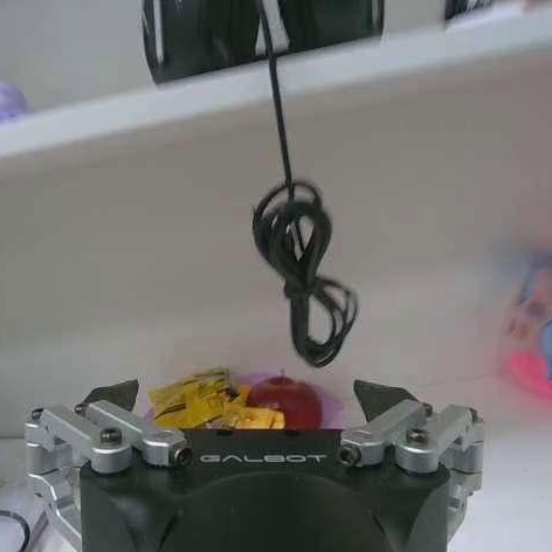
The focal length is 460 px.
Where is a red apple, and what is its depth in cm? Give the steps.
Position in the image: (283, 394)
Opposite edges: (259, 384), (321, 420)
Apparent size = √((321 - 259)² + (420 - 384)²) = 72 px
True size ≈ 6.7 cm
Distance = focal length · true size / apparent size = 460 · 6.7 / 72 = 42.8 cm
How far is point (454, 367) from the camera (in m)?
0.540
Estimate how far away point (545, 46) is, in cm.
24.8
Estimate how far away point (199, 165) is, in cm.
48.8
